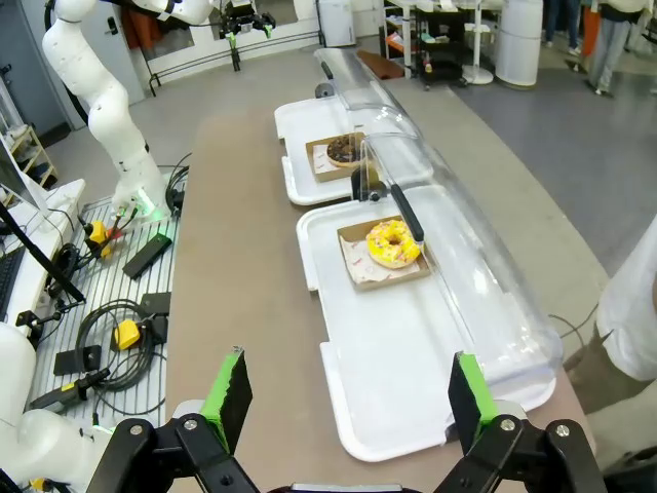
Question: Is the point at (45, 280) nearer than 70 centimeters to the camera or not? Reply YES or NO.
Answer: NO

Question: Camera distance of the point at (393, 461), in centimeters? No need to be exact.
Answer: Estimated at 42 centimeters.

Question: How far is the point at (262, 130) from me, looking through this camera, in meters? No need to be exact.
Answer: 0.99 meters or so.

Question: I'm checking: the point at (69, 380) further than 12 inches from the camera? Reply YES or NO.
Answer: YES

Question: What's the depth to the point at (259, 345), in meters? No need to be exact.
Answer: Its depth is about 0.56 meters.

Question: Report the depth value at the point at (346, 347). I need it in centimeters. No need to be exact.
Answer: I'd say 53 centimeters.

